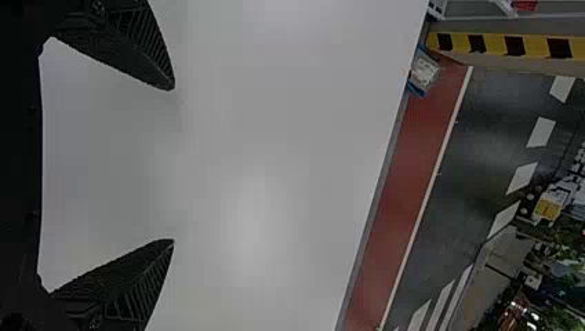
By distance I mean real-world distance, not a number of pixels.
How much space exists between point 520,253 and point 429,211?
734.5cm

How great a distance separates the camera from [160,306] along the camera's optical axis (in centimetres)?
28.2

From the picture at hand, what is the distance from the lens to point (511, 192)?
222.83 inches

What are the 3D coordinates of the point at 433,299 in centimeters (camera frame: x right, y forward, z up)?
(205.3, 430.9, -197.5)

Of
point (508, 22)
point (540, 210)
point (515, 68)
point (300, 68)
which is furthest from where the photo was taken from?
point (540, 210)

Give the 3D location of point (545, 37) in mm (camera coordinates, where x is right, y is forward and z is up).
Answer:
(1276, 1493, 638)

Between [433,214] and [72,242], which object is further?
[433,214]

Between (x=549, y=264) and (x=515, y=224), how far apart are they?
2.40 m

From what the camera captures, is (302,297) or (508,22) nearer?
(302,297)

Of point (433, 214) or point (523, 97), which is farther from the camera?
point (523, 97)

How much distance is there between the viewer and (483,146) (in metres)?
3.51

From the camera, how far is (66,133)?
7.45 inches

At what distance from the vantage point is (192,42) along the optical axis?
0.22m

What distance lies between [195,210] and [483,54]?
2092mm

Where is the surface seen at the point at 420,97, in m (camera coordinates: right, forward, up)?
(0.837, 1.955, 0.441)

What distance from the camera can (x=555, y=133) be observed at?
6.80 metres

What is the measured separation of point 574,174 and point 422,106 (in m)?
11.28

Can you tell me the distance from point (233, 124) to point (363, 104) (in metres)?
0.19

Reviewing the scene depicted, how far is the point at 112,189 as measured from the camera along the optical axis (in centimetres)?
21.9

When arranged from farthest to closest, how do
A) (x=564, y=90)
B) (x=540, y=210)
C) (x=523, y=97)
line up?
(x=540, y=210), (x=564, y=90), (x=523, y=97)

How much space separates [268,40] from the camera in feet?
0.86

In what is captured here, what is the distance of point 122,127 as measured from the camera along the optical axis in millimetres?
209

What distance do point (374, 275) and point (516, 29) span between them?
2104mm
